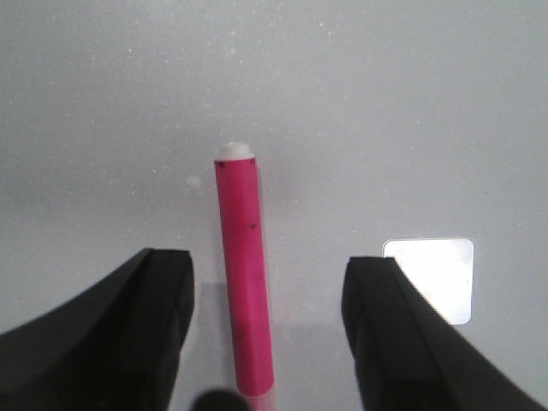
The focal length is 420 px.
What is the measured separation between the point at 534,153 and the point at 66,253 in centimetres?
19.1

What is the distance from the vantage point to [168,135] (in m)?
0.164

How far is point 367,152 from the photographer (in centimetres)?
16.8

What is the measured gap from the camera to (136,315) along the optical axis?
0.086 m

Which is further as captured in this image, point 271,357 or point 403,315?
point 271,357

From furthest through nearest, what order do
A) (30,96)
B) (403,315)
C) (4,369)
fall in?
(30,96)
(403,315)
(4,369)

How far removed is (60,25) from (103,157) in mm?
51

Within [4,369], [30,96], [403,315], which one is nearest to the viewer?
[4,369]

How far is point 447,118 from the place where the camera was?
0.548ft

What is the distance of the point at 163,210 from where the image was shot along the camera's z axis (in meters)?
0.168

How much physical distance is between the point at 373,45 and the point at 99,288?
13.0 cm

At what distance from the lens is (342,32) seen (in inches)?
6.38

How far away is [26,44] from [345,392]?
18.8 cm

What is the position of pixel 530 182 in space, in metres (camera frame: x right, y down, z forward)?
(0.104, -0.001, 0.172)

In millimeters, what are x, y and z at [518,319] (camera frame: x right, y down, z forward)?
(103, 56, 179)

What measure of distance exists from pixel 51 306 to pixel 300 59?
14.0 cm

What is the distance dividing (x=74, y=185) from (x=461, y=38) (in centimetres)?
16.1

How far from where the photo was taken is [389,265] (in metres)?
0.108

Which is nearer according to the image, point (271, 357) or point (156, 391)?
point (156, 391)

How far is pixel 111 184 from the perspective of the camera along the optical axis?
0.166 metres

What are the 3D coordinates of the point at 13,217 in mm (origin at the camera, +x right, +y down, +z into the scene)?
(-102, 12, 166)

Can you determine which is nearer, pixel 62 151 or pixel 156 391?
pixel 156 391

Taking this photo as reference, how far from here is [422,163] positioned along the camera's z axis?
169 millimetres
